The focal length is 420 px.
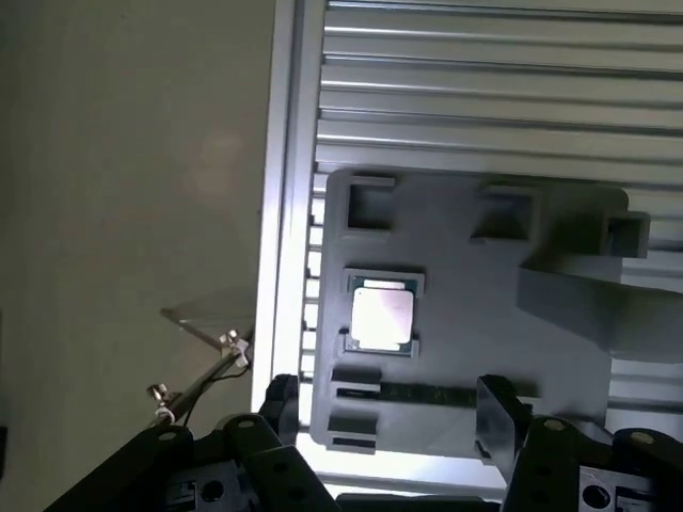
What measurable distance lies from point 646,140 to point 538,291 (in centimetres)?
14.8

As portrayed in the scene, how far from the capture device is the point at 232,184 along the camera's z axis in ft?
3.88

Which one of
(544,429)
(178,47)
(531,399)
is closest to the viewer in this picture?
(544,429)

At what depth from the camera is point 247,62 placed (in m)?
1.17

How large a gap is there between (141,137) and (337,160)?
3.587ft

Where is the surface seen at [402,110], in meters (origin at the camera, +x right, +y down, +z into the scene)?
(0.045, -0.109, 0.305)

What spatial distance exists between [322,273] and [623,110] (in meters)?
0.24

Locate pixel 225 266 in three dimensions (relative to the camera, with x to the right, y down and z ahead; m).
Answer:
(-0.326, 0.015, 1.188)

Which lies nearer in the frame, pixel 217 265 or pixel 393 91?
pixel 393 91

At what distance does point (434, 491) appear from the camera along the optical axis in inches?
12.49

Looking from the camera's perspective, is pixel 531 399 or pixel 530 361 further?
pixel 530 361

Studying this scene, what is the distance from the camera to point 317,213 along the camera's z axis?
1.024 ft

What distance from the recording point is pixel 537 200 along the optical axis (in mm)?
259

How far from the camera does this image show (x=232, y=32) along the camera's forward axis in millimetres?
1173

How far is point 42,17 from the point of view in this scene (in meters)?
1.21

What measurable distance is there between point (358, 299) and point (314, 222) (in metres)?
0.07

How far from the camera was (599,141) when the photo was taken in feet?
0.98

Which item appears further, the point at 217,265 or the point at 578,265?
the point at 217,265

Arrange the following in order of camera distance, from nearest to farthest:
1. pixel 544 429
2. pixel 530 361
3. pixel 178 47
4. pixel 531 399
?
pixel 544 429 < pixel 531 399 < pixel 530 361 < pixel 178 47

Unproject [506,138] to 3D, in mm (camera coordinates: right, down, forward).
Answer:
(119, -88, 301)

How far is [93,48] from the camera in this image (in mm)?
1201

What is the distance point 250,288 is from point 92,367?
0.54 metres

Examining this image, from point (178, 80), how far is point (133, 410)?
37.92 inches
